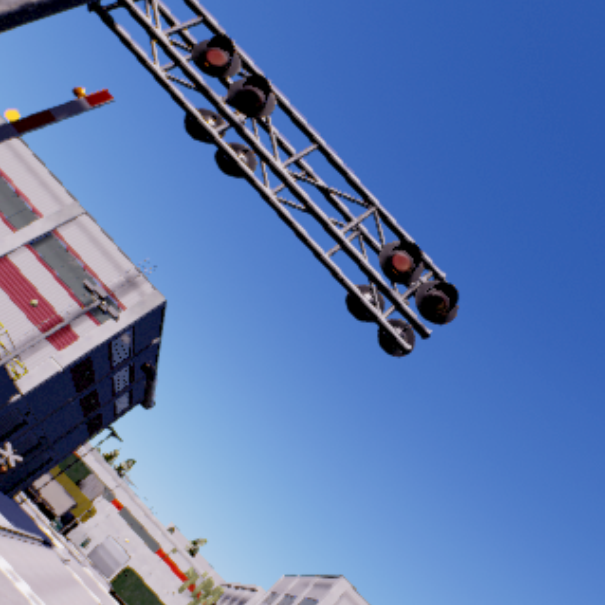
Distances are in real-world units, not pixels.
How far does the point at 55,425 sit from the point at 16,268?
1429 cm

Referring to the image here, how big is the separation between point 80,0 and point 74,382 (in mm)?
37054

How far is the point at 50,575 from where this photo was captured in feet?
132

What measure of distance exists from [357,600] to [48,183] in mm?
41652

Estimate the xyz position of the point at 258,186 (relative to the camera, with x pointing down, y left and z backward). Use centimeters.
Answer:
(-187, 60, -1023)

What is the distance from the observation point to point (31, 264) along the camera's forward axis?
41.6 metres

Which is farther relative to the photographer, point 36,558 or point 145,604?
point 145,604

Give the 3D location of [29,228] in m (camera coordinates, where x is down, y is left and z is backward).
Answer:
(-4.60, 16.83, -42.30)

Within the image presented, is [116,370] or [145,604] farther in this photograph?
[145,604]

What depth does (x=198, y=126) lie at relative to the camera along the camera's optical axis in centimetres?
1047

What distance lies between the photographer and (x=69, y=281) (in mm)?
41879

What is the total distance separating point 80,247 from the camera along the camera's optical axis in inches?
1685

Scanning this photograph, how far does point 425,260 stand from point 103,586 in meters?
84.7

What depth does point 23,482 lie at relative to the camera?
5761 centimetres

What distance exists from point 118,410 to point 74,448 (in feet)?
16.2

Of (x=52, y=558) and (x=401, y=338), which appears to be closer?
(x=401, y=338)

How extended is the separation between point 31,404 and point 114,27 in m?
35.5

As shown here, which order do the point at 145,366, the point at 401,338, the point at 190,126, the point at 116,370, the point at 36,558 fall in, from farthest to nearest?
the point at 145,366 → the point at 116,370 → the point at 36,558 → the point at 190,126 → the point at 401,338

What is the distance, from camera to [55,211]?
43.1 meters

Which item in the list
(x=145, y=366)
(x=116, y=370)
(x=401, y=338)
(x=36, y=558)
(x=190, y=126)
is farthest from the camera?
(x=145, y=366)

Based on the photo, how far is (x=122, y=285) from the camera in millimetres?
42439

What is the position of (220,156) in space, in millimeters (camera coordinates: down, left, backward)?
(-2475, 1272, -10832)

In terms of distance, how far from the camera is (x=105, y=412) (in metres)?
57.7
